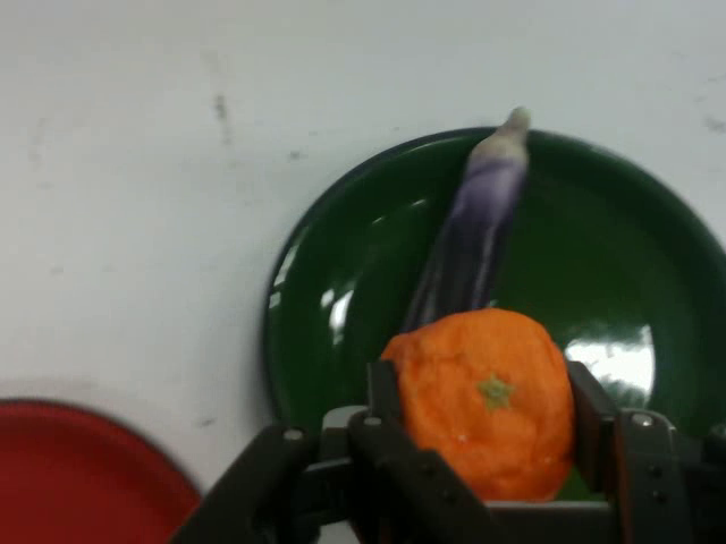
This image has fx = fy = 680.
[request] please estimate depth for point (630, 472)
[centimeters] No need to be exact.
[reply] Somewhere near 11 centimeters.
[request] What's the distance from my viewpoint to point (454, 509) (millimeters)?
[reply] Looks like 98 millimeters.
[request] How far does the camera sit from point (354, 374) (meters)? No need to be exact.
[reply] Roughly 0.34 meters.
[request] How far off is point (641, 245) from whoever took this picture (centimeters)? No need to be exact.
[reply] Around 34 centimeters.
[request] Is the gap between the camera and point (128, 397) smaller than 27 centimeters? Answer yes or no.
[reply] No.
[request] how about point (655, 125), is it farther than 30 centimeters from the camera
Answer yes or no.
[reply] Yes.
